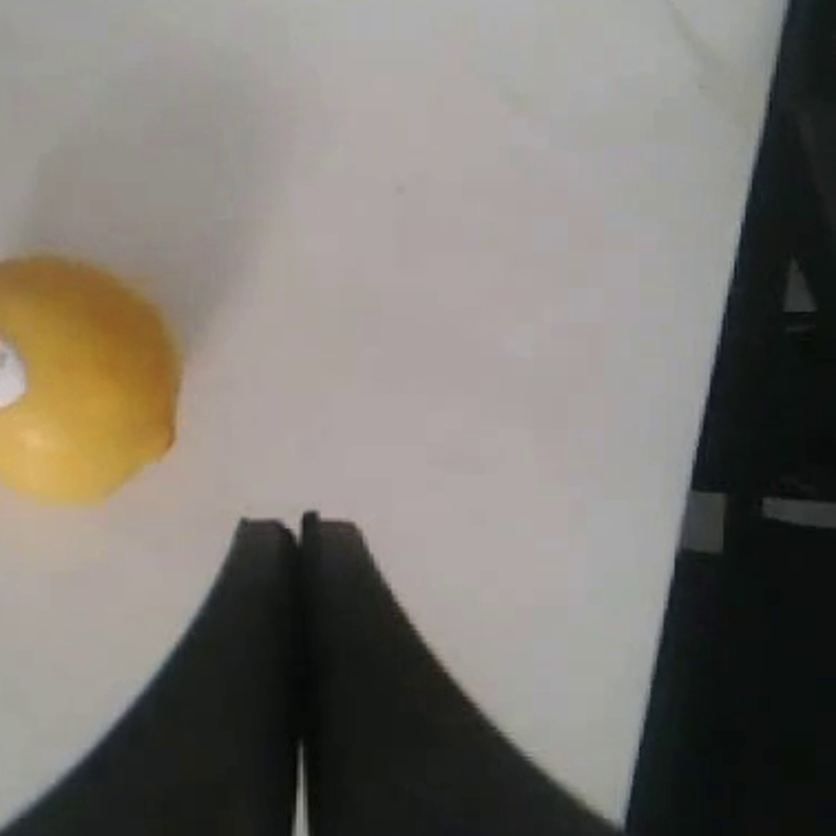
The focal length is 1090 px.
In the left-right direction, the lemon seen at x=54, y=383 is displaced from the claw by 53 millimeters left.
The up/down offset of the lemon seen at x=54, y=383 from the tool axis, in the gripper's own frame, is 29 millimeters down.
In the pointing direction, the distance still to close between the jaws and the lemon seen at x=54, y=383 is 122 millimeters.
